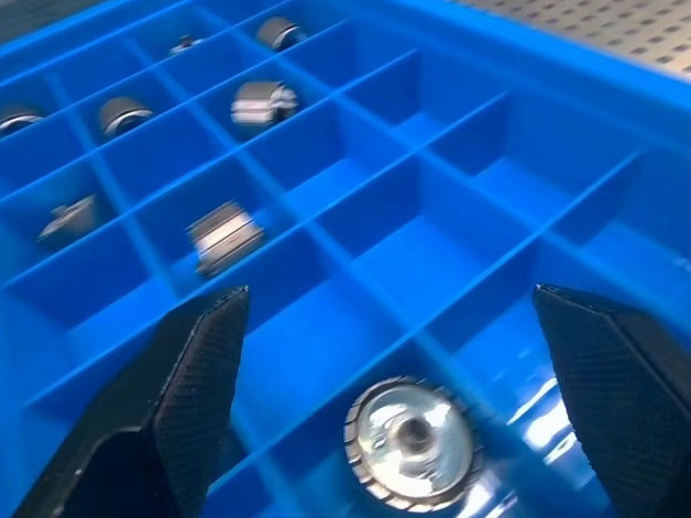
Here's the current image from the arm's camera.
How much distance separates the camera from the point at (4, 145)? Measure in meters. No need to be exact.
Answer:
around 0.22 meters
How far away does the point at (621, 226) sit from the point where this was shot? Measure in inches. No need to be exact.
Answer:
around 6 inches
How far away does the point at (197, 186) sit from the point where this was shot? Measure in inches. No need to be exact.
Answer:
around 7 inches
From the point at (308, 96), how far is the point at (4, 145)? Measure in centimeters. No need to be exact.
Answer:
around 16 centimeters
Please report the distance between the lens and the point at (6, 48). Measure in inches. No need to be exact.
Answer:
around 10 inches
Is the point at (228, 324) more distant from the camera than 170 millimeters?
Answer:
nope
